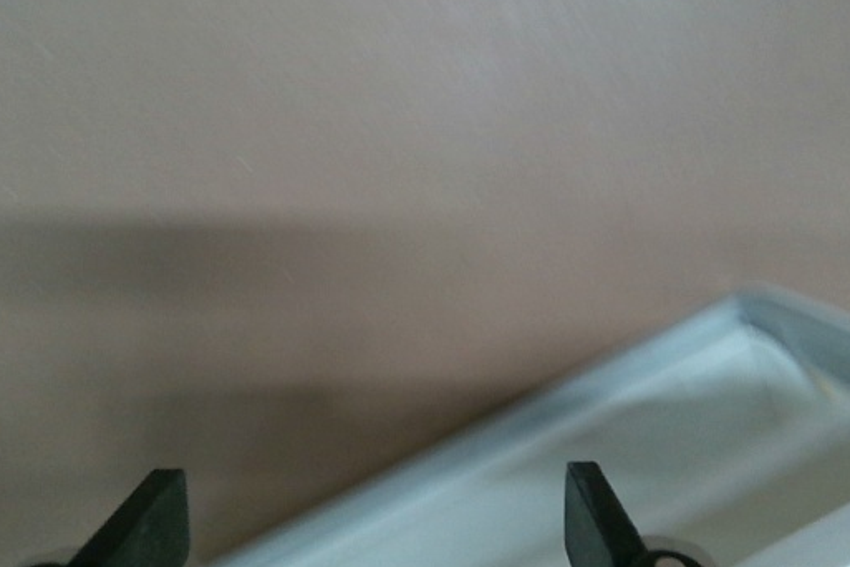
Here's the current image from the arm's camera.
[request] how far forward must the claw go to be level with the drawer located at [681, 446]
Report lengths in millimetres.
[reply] 82 millimetres.
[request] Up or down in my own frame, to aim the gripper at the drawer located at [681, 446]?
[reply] Down.
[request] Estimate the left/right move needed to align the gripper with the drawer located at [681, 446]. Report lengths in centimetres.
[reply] Right: 11.1 centimetres.
